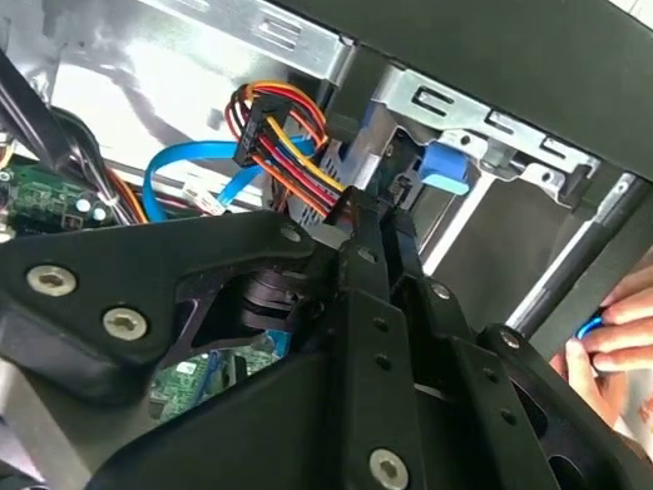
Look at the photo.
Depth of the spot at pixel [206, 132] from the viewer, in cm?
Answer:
about 30.7 cm
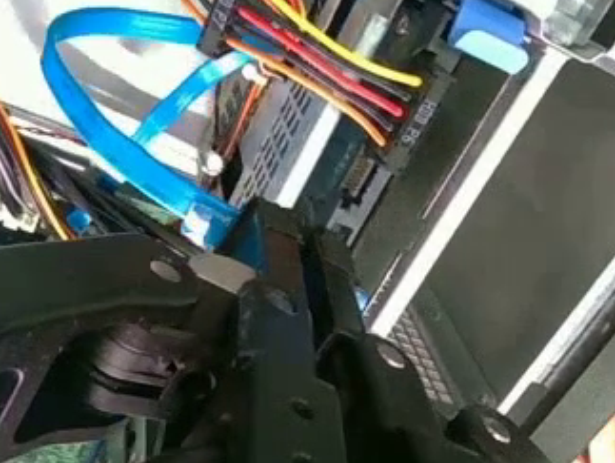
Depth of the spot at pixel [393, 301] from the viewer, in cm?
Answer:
about 20.1 cm
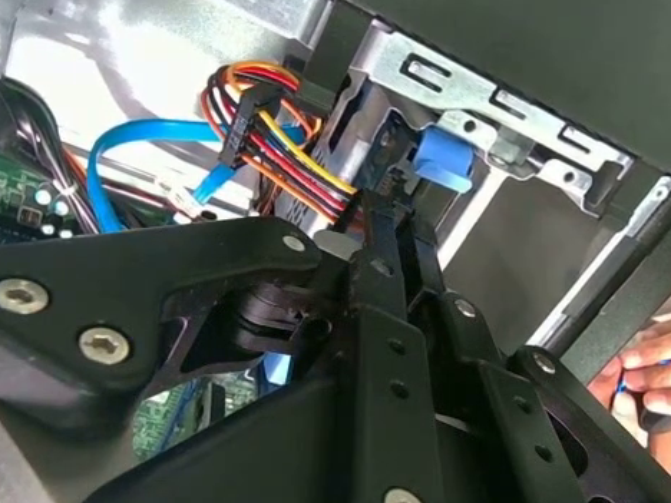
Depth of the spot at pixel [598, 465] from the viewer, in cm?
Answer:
about 9.9 cm
